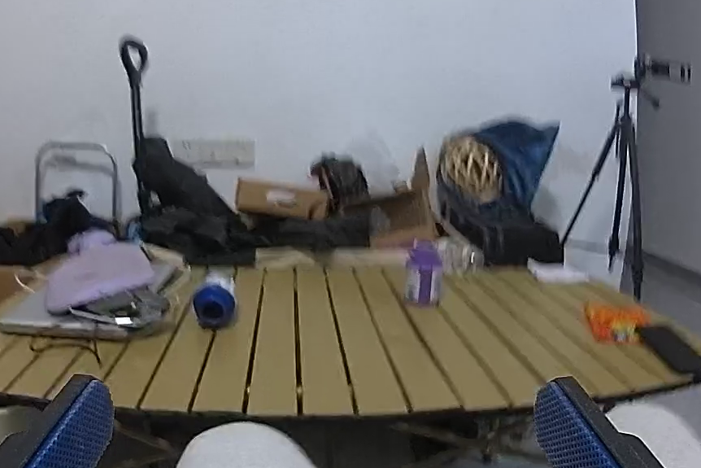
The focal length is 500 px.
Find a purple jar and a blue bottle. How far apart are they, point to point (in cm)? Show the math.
Purple jar: pixel (422, 260), depth ≈ 80.6 cm
Blue bottle: pixel (214, 300), depth ≈ 69.6 cm
Offset across the image ≈ 32.0 cm
Depth offset = 80.6 - 69.6 = 11.0 cm
Straight-line distance = √(offset across the image² + depth offset²) = √(32.0² + 11.0²) = 33.8 cm
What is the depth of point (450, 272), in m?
0.988
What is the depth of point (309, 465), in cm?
38.3
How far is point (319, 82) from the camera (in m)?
1.473
